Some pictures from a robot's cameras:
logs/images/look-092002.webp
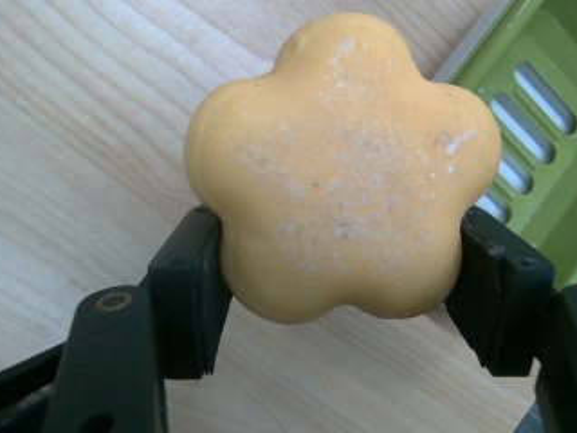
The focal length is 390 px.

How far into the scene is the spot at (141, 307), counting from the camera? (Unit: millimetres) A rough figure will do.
Around 66 mm

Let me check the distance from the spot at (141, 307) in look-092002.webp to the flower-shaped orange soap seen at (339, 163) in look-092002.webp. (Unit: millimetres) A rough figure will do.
Around 42 mm

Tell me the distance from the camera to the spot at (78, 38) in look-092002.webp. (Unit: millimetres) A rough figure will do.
Around 143 mm

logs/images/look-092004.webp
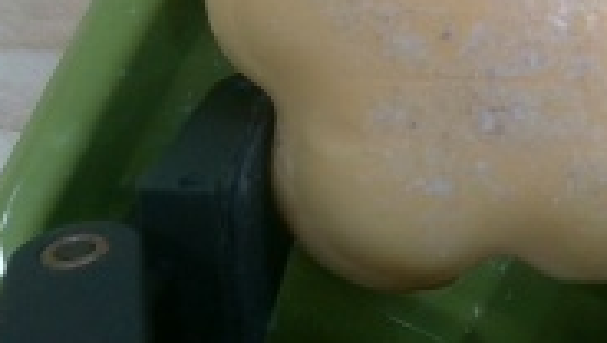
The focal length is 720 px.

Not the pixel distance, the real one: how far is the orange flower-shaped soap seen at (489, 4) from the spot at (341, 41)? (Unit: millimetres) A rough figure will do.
Around 15 mm

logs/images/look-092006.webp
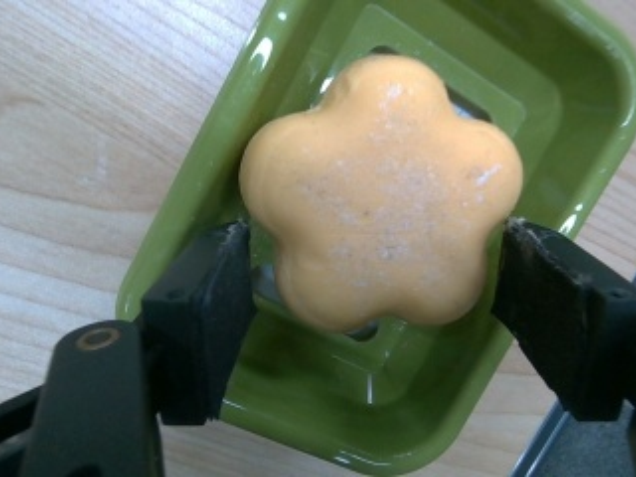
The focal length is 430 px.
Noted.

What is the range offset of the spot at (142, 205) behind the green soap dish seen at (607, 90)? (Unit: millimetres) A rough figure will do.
Around 25 mm

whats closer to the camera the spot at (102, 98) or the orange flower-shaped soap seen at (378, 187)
The orange flower-shaped soap seen at (378, 187)

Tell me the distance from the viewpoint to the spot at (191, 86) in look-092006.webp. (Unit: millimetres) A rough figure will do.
Around 125 mm

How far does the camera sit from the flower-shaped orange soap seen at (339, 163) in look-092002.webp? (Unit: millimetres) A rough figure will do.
Around 70 mm

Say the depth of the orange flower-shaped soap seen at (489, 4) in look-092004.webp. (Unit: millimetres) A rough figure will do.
Around 67 mm

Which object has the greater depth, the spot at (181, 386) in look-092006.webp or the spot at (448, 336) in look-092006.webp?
The spot at (448, 336) in look-092006.webp

